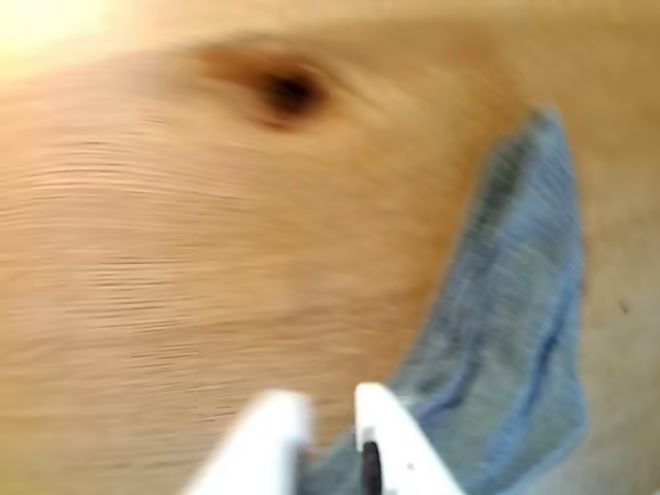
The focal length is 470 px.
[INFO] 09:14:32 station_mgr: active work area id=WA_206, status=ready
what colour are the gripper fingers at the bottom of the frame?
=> The gripper fingers are white.
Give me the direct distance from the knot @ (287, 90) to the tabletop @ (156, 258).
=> Just about 98 millimetres.
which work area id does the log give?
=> WA_206
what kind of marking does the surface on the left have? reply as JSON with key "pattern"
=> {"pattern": "wood grain"}
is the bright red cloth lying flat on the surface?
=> The cloth is blue-grey, not red.
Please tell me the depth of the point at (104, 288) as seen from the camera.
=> About 197 millimetres from the camera.
